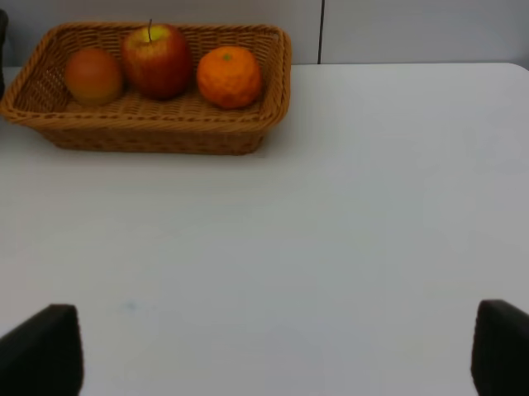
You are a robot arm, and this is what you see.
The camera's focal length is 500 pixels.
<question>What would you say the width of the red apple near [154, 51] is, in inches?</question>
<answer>3.1 in.</answer>
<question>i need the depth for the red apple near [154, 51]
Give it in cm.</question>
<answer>56.7 cm.</answer>
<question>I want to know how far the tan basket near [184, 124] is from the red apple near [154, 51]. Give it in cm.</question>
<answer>11.9 cm.</answer>
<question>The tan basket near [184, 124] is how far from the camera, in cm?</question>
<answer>50.2 cm.</answer>
